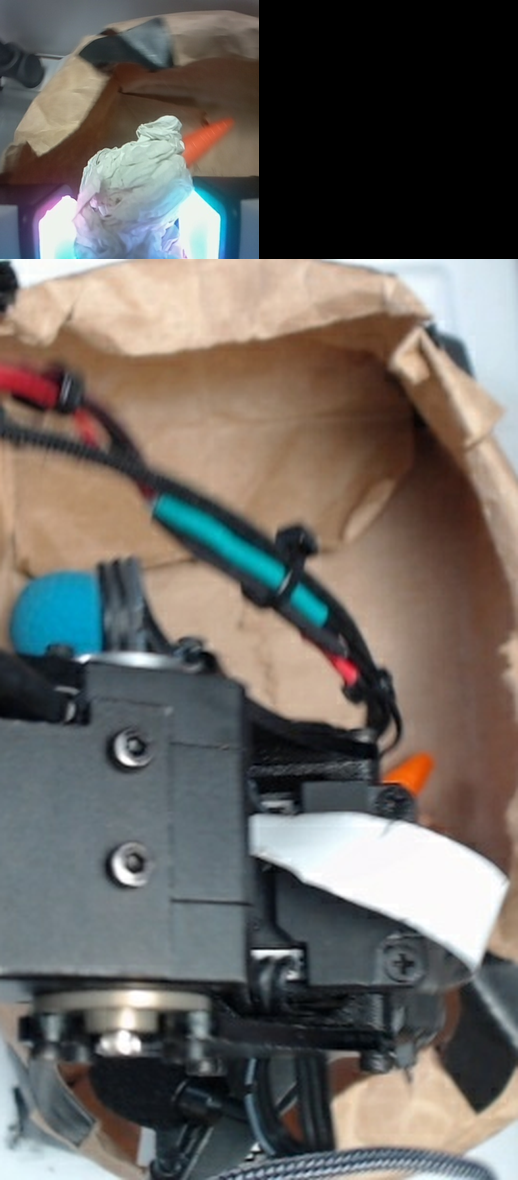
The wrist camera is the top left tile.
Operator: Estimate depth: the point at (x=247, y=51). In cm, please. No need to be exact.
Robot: It's about 9 cm away.
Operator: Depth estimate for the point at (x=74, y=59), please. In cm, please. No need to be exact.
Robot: The point at (x=74, y=59) sits about 8 cm away.
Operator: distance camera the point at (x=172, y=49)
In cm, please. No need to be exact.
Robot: Close to 8 cm.
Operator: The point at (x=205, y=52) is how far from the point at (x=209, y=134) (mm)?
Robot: The distance is about 95 mm.
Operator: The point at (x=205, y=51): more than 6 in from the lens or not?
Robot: No
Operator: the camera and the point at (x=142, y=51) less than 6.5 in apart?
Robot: Yes
